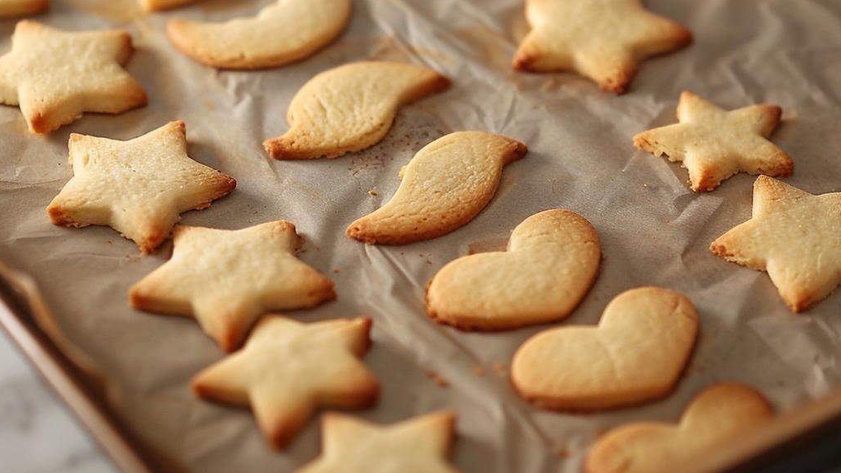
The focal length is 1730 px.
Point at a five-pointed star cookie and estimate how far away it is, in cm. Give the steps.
Pixel: (233, 280)
Edges: (129, 291), (329, 280)
Size in pixels = √((329 − 129)² + (291 − 280)²) = 200 px
Physical size ≈ 7.0 cm
Depth = focal length × physical size / size in pixels = 1730 × 7.0 / 200 = 60.5 cm
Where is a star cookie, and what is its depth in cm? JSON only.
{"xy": [381, 459], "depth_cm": 55.1}
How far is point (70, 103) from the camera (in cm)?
67.7
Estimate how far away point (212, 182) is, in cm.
64.9
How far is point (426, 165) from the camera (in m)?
0.658
